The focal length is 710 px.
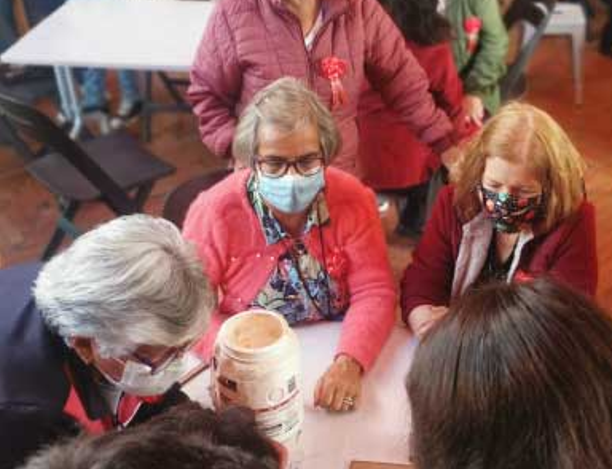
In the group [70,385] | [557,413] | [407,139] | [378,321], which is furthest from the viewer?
[407,139]

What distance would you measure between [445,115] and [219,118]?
577mm

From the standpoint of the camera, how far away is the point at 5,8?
2.41 meters

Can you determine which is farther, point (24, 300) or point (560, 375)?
point (24, 300)

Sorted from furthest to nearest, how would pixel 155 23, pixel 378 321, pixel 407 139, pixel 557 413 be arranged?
pixel 155 23 → pixel 407 139 → pixel 378 321 → pixel 557 413

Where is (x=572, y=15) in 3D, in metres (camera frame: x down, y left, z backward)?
(-0.63, -0.77, -2.05)

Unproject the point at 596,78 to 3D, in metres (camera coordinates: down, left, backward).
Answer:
(-0.34, -0.64, -1.56)

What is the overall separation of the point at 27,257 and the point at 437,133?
3.19 feet

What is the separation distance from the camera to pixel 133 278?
96 centimetres

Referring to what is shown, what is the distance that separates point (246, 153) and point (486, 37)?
1259 mm

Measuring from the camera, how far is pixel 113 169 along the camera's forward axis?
2.54m

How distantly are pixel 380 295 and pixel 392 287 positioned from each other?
0.04 metres

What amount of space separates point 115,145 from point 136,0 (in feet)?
2.58

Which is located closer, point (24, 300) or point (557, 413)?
point (557, 413)

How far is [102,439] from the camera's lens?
722 mm

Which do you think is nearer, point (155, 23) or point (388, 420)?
point (388, 420)

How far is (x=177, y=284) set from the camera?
3.23 ft

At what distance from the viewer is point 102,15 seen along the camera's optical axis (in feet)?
9.85

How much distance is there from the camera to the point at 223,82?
5.30ft

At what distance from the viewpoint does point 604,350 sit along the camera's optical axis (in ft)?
2.53

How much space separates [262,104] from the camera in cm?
134

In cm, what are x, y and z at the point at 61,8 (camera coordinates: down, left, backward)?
(-89, 96, -296)

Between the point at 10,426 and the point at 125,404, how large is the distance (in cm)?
21
